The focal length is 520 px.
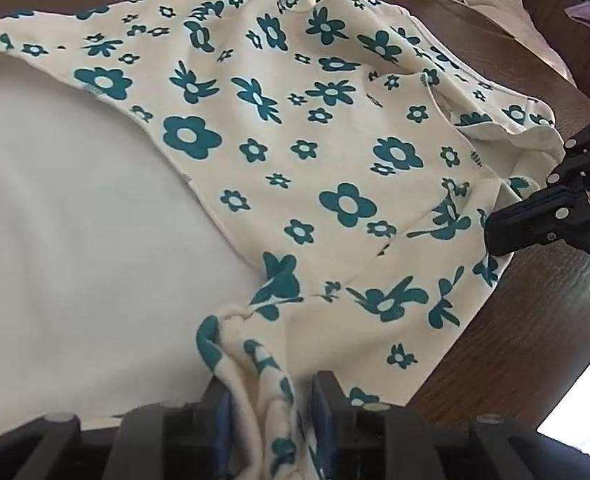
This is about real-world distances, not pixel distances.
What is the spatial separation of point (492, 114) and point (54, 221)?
0.944 feet

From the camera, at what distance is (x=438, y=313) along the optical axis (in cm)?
20.6

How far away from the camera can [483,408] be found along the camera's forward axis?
19.6 centimetres

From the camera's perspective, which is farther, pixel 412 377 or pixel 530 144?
pixel 530 144

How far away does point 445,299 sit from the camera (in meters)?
0.21

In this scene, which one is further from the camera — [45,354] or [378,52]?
[378,52]

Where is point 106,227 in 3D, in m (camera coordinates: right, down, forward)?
(-0.076, -0.005, 0.202)

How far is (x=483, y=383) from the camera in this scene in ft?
0.67

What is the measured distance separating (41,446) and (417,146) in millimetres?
271

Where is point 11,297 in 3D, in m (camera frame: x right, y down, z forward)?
(-0.102, 0.020, 0.168)

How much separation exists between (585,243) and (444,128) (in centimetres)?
13.5

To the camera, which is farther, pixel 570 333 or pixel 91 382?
pixel 570 333

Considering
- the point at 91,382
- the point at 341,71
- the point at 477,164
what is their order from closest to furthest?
the point at 91,382
the point at 477,164
the point at 341,71

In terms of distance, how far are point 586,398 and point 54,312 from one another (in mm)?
1522

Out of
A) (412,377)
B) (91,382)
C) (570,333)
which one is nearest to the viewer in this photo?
(91,382)

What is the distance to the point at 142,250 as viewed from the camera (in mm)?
200

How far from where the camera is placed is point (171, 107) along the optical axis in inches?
10.30

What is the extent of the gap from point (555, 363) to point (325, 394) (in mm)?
161

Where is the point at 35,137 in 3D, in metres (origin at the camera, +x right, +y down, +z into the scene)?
(-0.121, -0.049, 0.220)

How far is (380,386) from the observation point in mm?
178

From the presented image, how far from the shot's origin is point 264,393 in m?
0.13

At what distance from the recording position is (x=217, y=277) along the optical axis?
0.20 metres

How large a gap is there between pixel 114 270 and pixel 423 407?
0.419 ft
